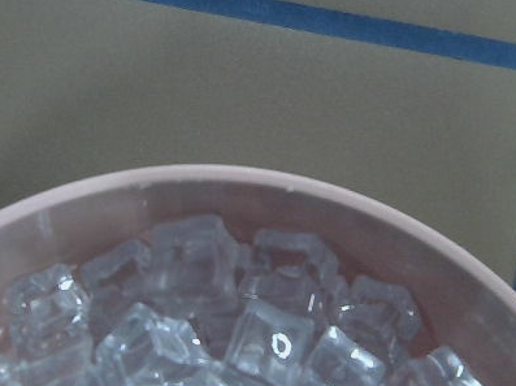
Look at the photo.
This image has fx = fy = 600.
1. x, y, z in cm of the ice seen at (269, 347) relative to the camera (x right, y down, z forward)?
[0.7, 5.1, 17.1]
